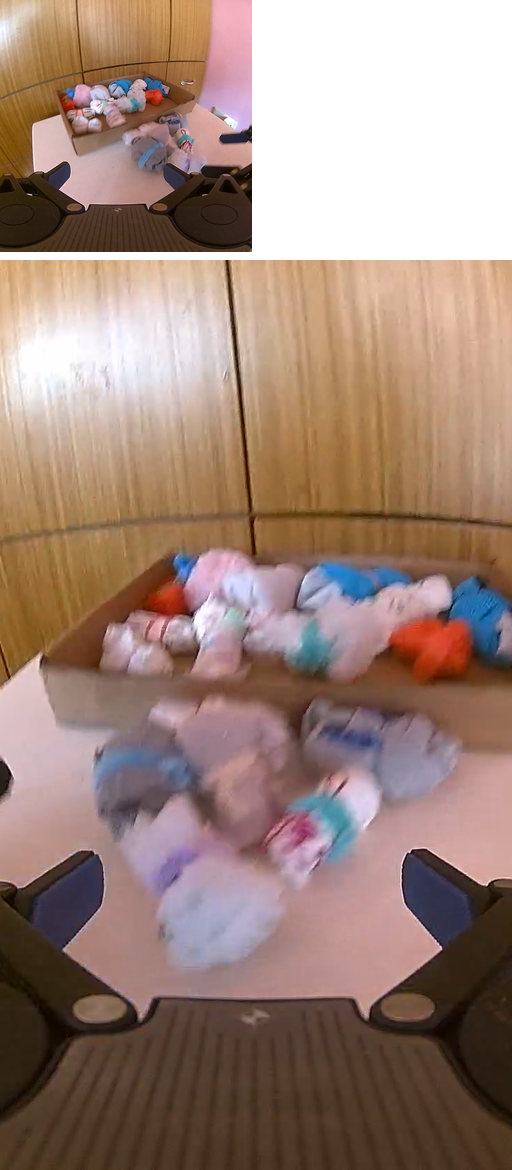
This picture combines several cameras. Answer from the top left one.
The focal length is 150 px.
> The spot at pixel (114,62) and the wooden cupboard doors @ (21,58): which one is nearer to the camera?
The wooden cupboard doors @ (21,58)
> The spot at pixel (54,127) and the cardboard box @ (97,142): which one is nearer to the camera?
The cardboard box @ (97,142)
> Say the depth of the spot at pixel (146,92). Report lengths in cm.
Approximately 39.7 centimeters
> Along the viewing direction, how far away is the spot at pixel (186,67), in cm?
Approximately 59.9 centimeters
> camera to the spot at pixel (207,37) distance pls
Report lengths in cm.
Approximately 55.5 centimeters
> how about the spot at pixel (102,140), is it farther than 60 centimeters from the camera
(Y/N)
N
